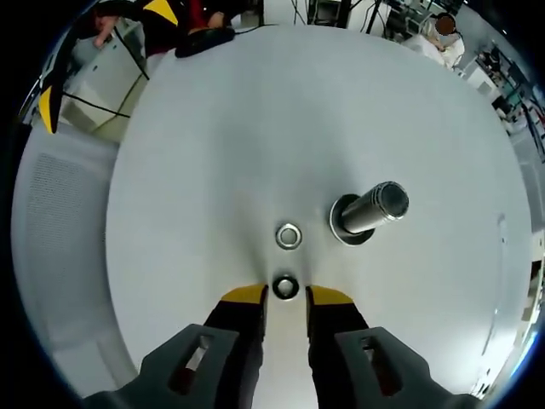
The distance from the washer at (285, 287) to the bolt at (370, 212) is 8.1 cm.
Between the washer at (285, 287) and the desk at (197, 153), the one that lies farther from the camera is the desk.
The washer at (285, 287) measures 1.9 cm across.
